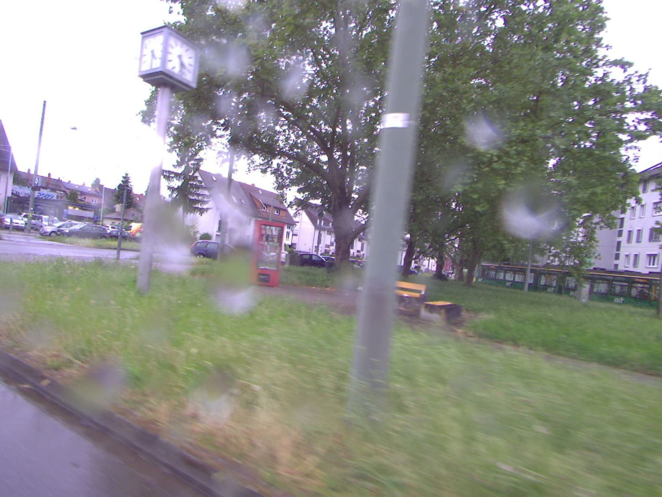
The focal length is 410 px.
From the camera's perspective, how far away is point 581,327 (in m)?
11.6

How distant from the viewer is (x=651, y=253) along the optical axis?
4345cm

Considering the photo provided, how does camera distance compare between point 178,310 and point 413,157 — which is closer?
point 413,157

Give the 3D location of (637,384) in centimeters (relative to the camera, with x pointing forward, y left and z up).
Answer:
(516, -383, -164)

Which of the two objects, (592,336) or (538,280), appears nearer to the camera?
(592,336)

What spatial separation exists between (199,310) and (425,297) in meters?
8.75

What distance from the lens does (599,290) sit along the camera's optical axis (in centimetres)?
3720

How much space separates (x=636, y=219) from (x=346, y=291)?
4592cm

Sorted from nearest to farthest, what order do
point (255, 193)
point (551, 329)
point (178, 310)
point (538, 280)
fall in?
point (178, 310) → point (551, 329) → point (538, 280) → point (255, 193)

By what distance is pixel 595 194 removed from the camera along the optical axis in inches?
519

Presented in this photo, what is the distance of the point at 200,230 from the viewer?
62721 mm

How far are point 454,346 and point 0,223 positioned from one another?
4358 cm

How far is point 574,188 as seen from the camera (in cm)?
1283

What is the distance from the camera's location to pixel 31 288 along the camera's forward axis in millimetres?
6198

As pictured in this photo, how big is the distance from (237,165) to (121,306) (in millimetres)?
14822

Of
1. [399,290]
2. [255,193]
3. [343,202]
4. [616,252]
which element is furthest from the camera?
[255,193]

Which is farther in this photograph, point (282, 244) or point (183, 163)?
point (183, 163)

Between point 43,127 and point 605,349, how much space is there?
4506 centimetres

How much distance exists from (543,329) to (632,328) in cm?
605

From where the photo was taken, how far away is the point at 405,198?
3467mm

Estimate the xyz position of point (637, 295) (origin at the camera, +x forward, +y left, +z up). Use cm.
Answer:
(3374, -2493, -372)

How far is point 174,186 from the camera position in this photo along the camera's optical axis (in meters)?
53.6

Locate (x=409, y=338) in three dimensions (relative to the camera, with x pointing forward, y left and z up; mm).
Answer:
(5862, -1121, -1240)
